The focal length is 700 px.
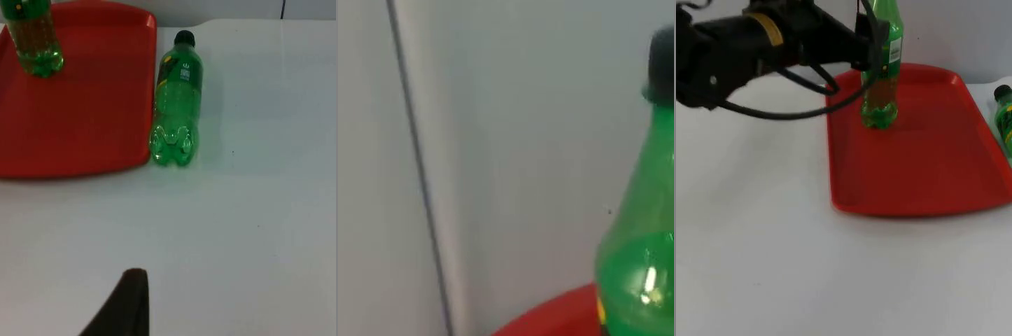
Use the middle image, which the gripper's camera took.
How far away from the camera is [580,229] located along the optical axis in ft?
1.364

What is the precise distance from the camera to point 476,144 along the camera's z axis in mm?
359

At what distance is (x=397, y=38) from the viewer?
1.049 feet

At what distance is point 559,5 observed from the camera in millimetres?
346

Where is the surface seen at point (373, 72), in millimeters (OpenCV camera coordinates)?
(-57, -41, 321)

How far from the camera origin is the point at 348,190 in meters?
0.340

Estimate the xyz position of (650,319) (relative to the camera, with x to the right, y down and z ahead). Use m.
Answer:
(0.044, 0.046, 0.209)

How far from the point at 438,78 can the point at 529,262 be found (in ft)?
0.419

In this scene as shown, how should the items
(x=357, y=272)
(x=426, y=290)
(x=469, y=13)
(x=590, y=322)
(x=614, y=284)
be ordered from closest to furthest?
(x=614, y=284), (x=469, y=13), (x=357, y=272), (x=426, y=290), (x=590, y=322)

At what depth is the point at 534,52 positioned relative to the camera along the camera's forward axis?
13.83 inches

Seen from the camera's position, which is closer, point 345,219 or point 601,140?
point 345,219

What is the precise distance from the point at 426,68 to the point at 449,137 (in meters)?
0.037

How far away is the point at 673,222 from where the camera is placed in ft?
0.667

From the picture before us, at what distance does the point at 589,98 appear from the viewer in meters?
0.378

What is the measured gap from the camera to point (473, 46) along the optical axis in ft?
1.103

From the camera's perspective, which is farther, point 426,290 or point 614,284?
point 426,290

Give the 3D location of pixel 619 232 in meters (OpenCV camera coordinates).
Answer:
(0.036, 0.020, 0.219)

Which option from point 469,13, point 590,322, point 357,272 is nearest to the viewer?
point 469,13

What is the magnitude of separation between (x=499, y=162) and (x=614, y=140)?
2.83 inches

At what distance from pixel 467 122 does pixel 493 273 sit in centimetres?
9.6

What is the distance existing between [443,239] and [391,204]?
0.122 ft

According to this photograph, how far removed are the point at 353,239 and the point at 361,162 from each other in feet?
0.134

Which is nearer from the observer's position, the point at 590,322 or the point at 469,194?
the point at 469,194
